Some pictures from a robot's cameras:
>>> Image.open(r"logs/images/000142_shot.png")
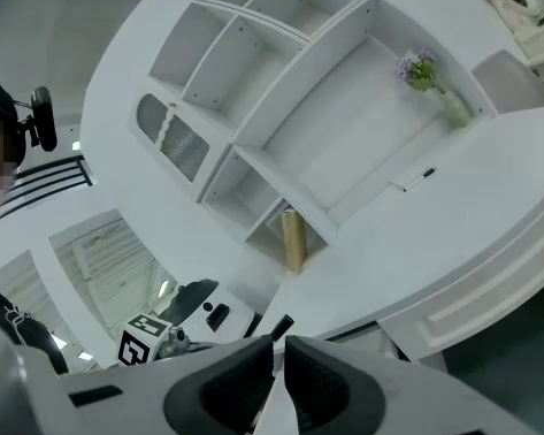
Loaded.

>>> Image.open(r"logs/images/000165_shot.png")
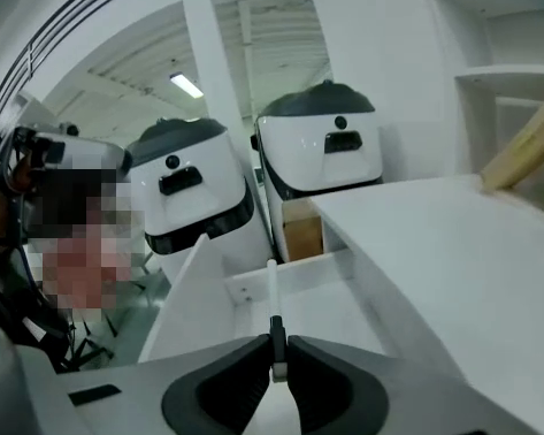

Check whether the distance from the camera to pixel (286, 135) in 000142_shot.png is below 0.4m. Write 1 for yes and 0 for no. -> 0
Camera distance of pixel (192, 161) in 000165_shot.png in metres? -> around 0.657m
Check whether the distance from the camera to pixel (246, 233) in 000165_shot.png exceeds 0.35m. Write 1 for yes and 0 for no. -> 1
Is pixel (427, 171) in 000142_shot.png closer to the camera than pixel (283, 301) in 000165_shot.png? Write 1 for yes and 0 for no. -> 0
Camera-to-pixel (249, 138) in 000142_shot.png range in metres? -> around 0.669m
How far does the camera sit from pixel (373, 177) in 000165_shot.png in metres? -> around 0.754m
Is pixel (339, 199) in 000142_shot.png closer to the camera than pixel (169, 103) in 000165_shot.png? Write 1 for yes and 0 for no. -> 1
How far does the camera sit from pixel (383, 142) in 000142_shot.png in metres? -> around 0.634m
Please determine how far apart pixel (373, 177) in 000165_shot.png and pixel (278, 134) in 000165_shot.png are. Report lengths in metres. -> around 0.473m
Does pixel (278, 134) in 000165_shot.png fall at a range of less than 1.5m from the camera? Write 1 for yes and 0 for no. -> 1
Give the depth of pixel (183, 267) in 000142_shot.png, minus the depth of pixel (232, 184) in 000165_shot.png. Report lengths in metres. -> 0.650m
